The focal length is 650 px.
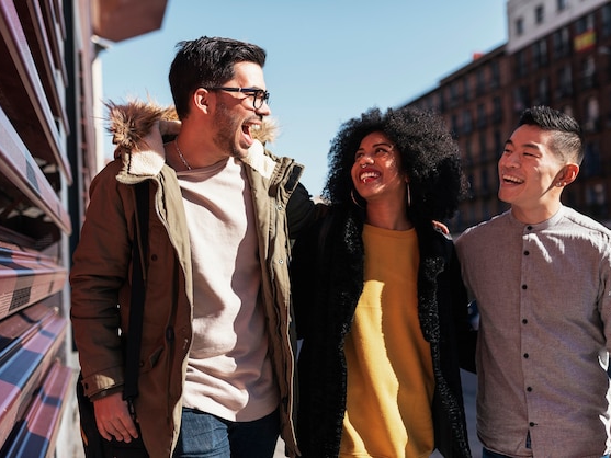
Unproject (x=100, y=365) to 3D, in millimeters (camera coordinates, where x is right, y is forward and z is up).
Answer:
(-606, 1935, -404)

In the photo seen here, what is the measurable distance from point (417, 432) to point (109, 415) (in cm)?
112

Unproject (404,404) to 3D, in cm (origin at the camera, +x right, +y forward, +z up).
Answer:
(36, 240, -65)

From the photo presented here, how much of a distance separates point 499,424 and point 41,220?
2.75 meters

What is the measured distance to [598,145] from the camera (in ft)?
130

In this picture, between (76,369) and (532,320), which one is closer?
(532,320)

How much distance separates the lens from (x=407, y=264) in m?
2.54

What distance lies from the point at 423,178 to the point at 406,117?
276 mm

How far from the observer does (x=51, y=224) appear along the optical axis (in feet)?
12.8

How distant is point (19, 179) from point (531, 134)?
1.80 metres

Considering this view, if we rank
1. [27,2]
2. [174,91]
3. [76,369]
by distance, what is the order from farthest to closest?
1. [76,369]
2. [174,91]
3. [27,2]

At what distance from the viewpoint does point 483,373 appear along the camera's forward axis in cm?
255

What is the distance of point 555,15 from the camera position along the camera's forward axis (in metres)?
43.0

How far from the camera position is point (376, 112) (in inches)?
112

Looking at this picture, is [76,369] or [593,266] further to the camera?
[76,369]

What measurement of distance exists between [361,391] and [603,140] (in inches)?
1631

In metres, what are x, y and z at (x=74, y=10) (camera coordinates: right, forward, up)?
(-1.91, 5.39, 1.80)

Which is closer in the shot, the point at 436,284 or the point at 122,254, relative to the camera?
the point at 122,254

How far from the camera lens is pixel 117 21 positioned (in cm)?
1657

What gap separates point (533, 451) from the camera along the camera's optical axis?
7.60 feet

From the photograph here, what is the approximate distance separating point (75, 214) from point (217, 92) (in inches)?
165

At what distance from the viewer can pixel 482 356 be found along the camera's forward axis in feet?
8.43

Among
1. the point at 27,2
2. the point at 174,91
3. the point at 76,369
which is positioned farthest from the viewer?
the point at 76,369
